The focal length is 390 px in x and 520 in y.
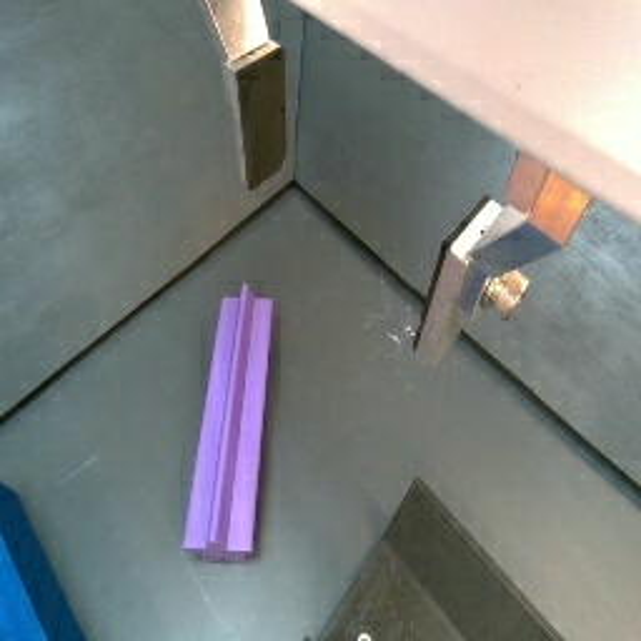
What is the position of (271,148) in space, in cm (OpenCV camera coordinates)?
(-1.6, -5.0, 15.1)

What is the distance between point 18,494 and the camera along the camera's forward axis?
11.00 inches

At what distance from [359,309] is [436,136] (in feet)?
0.442

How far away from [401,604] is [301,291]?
0.687 feet

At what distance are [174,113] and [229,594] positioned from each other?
0.304 m

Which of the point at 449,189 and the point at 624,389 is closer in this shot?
the point at 624,389

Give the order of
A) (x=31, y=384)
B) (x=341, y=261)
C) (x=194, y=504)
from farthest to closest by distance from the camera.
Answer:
(x=341, y=261) → (x=31, y=384) → (x=194, y=504)

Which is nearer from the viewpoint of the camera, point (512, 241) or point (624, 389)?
point (512, 241)

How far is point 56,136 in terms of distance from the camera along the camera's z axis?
1.018 feet

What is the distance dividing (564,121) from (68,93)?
14.36 inches

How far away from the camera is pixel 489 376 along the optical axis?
32.6 centimetres

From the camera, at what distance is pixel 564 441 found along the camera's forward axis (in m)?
0.300

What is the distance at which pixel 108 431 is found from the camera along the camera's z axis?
0.993 feet

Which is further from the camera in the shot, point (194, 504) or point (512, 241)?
point (194, 504)

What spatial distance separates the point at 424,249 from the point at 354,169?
95mm

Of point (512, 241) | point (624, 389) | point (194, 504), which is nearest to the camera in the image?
point (512, 241)

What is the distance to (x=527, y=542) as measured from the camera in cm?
26.7

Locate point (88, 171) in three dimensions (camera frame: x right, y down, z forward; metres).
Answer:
(-0.187, -0.095, 0.324)

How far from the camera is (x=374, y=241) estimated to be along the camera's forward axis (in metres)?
0.380

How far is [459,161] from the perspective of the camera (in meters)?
0.338

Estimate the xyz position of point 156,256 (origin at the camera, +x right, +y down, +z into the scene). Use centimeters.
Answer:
(-14.3, -4.6, 35.6)

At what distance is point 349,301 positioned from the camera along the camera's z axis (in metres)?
0.362

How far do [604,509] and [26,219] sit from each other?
1.515 ft
